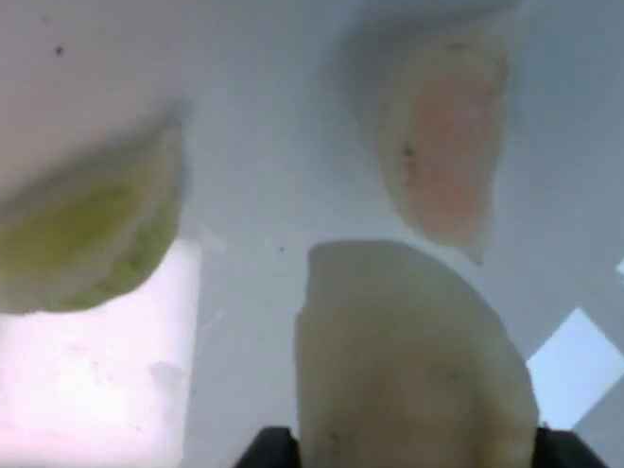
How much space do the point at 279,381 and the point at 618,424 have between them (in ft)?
0.25

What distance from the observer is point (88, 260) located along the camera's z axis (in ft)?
0.49

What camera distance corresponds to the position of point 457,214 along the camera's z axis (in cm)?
15.7

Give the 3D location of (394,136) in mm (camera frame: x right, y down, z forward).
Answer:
(15, -17, 153)

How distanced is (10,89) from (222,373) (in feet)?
0.20

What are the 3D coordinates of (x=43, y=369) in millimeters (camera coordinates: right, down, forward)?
(-48, 24, 157)

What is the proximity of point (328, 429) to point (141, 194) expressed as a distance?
0.185 feet

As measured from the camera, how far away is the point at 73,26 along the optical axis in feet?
0.47

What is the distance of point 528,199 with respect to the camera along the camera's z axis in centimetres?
16.2

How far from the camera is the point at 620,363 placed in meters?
0.18

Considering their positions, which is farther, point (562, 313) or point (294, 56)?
point (562, 313)

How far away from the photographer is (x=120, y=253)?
149mm

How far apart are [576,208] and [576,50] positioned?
0.099ft

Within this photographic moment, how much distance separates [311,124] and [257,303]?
0.04m

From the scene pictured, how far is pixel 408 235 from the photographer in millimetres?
161

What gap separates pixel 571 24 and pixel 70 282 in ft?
0.33

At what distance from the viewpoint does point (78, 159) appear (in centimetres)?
14.8

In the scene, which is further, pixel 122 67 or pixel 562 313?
pixel 562 313

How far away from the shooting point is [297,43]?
0.15 metres

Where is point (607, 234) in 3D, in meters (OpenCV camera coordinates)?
(0.059, 0.000, 0.167)
